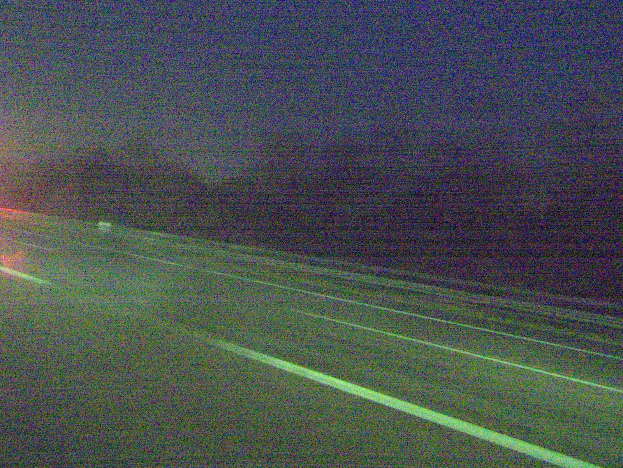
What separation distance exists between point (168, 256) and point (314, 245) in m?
9.03

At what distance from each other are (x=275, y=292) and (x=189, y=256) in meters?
10.9

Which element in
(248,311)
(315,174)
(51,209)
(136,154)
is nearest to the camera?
(248,311)

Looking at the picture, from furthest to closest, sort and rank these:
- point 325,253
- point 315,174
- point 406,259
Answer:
point 315,174 → point 325,253 → point 406,259

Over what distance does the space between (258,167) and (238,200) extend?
5986 millimetres

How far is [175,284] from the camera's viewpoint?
10.5 m

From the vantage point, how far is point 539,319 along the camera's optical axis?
13.5m

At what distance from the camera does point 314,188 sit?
83.8 ft

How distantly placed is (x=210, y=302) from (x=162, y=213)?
2656cm

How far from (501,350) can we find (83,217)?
125 ft

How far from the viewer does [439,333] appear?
8.85 metres

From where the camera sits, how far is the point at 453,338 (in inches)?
337

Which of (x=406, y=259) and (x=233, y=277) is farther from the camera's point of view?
(x=406, y=259)

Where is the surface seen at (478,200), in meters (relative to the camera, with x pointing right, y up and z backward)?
(9.80, 1.88, -23.29)

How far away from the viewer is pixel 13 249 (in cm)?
1304

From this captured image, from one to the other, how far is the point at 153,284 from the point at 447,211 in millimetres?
17174

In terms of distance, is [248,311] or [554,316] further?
[554,316]

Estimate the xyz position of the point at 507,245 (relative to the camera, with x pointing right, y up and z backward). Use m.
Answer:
(9.19, -0.52, -18.57)

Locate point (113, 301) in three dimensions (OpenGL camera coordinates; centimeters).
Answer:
(-385, -126, -724)

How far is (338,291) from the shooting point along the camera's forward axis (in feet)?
53.1

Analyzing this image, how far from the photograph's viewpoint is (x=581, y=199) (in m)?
18.7

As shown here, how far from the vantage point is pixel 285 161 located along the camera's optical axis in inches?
1041

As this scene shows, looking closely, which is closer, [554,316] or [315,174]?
[554,316]
